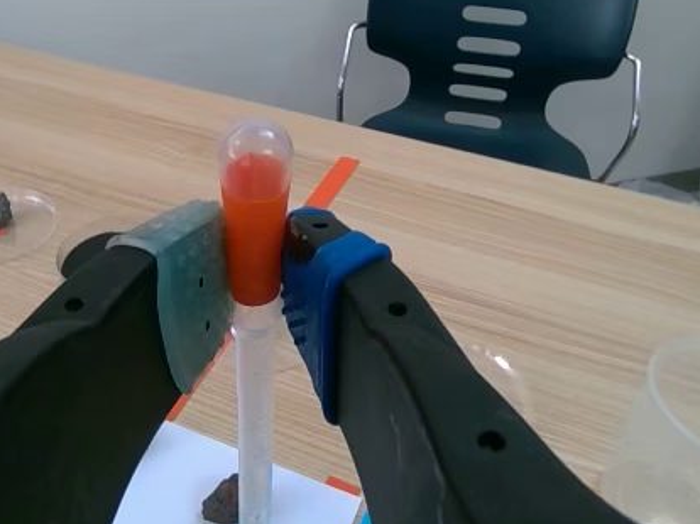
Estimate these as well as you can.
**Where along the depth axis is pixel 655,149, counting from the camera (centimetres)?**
176.1 centimetres

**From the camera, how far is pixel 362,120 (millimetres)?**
1388 millimetres

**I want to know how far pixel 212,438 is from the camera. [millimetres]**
383 millimetres

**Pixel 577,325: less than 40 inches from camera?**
yes

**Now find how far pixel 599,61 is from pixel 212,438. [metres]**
1.014 metres

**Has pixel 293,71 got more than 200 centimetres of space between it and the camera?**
no

